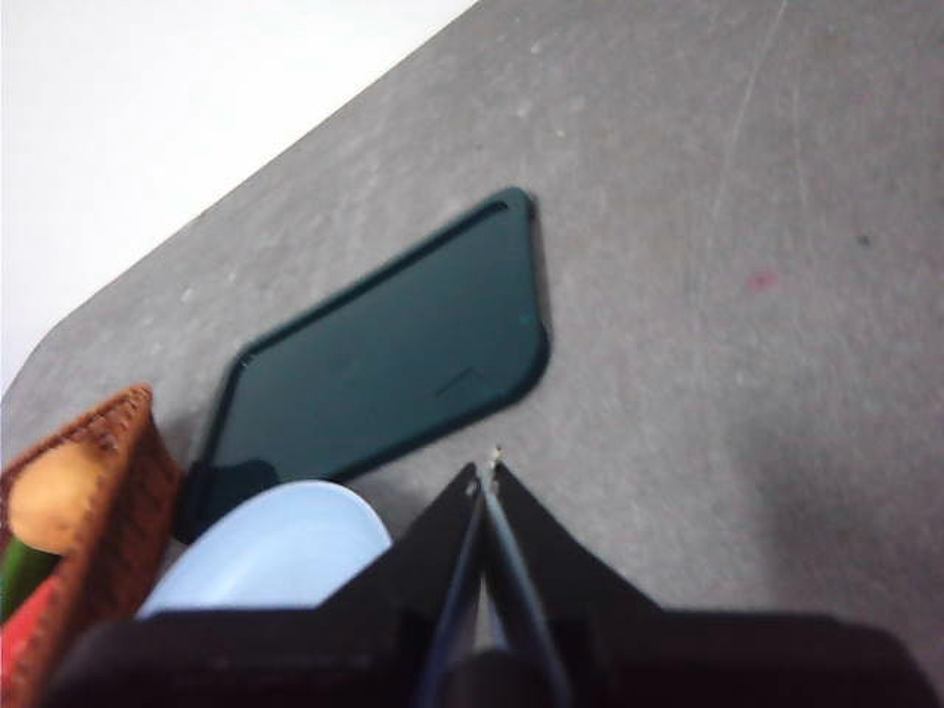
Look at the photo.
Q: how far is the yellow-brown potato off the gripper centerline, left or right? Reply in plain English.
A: About 26.0 cm to the left.
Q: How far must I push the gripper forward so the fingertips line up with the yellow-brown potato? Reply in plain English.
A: Something like 23.9 cm.
